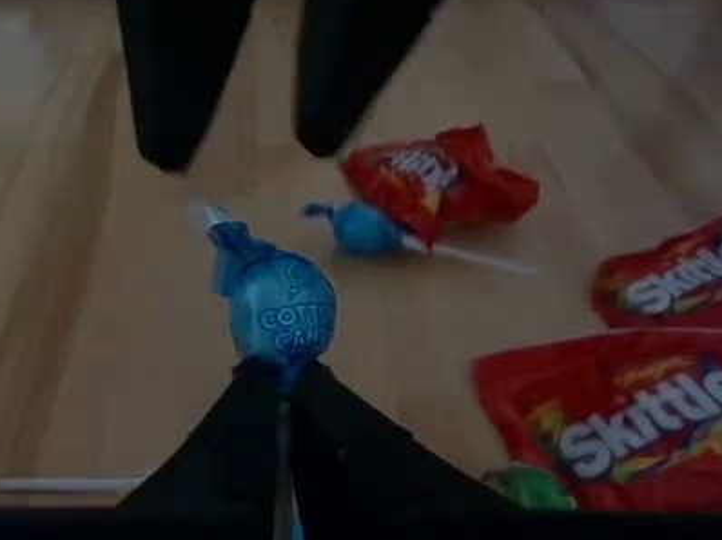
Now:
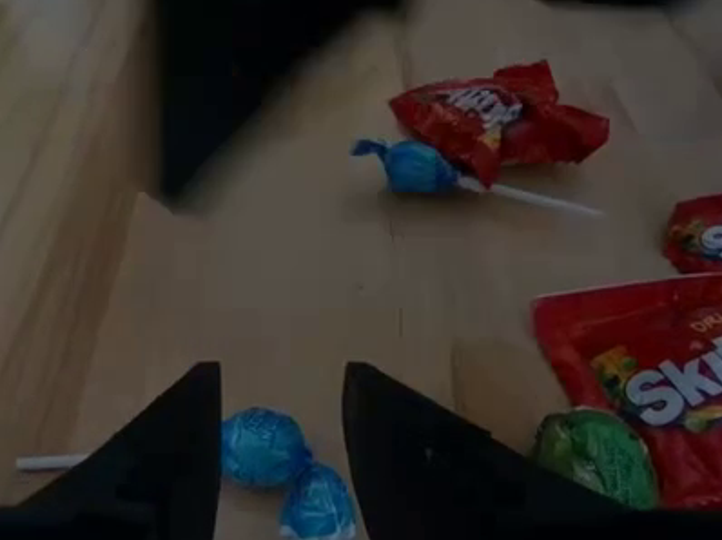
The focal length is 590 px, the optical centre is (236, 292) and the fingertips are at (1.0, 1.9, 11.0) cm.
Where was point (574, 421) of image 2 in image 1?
[509, 478]
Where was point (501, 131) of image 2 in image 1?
[440, 194]
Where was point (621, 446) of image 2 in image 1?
[552, 503]
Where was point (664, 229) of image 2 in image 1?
[592, 285]
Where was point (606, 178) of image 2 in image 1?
[539, 235]
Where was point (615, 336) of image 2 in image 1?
[548, 391]
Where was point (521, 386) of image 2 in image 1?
[462, 443]
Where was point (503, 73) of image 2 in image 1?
[443, 136]
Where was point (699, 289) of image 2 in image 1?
[623, 344]
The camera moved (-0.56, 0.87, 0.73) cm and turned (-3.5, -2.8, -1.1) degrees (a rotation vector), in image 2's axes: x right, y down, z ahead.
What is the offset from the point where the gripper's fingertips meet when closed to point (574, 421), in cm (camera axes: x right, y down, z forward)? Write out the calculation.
Match in image 1: (509, 478)
Lens distortion: small
Corrected for the turn = (509, 478) rotated by (3.5, 2.8, 1.1) degrees = (536, 448)
Parallax in x = 536 - 574 = -38 px
Pixels from centre = 536 - 236 = 300 px
Depth = (focal length · move right - pixels from centre · move ahead) / parallax = (590 · (-0.56) - 300 · 0.73) / (-38) = (-330.4 - 219) / (-38) = -549.4 / (-38) = 14.5 cm
Right of the camera = (x - centre x) · depth / focal length = (574 - 236) · 14.5 / 590 = 8.3 cm
Down from the camera = (y - centre y) · depth / focal length = (421 - 292) · 14.5 / 590 = 3.2 cm
Offset = (right, down, depth) - fingertips = (8.3, 3.2, 14.5) - (1.0, 1.9, 11.0) = (7.3, 1.3, 3.5) cm
Between the fingers? no
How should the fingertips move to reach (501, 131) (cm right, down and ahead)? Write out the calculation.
Match in image 1: (440, 194)
Lens distortion: small
Corrected for the turn = (440, 194) rotated by (3.5, 2.8, 1.1) degrees = (478, 159)
Parallax in y = 159 - 131 = 28 px
Pixels from centre = 159 - 292 = -133 px
Depth = (focal length · move down - pixels from centre · move ahead) / parallax = (590 · 0.87 - (-133) · 0.73) / 28 = (513.3 - (-97.09)) / 28 = 610.39 / 28 = 21.8 cm
Right of the camera = (x - centre x) · depth / focal length = (501 - 236) · 21.8 / 590 = 9.8 cm
Down from the camera = (y - centre y) · depth / focal length = (131 - 292) · 21.8 / 590 = -5.9 cm
Offset = (right, down, depth) - fingertips = (9.8, -5.9, 21.8) - (1.0, 1.9, 11.0) = (8.8, -7.8, 10.8) cm
Between the fingers? no
